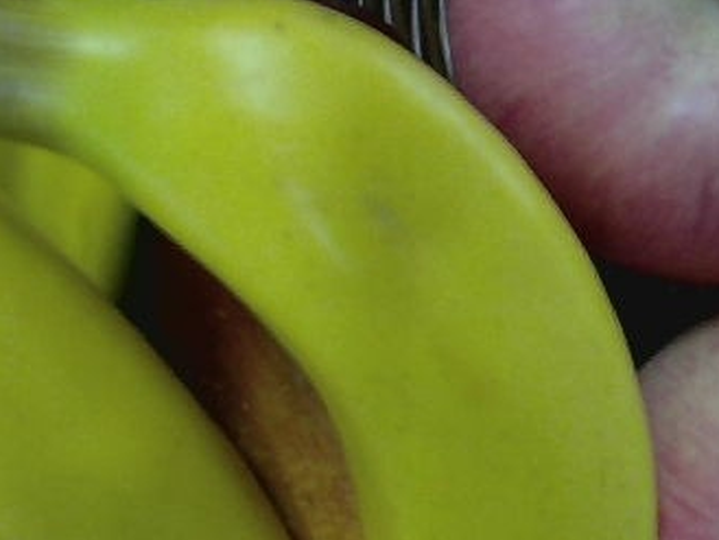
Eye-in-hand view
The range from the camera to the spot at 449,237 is 11.6 cm.
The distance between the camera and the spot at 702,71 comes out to 13.7 cm.
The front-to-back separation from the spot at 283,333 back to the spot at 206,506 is 2.4 cm.
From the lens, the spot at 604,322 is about 12.3 cm away.
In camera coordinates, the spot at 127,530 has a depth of 13.9 cm.
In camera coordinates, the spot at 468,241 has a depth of 11.6 cm.
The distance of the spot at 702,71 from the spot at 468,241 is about 4.6 cm.
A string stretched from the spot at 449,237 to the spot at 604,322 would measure 2.3 cm.
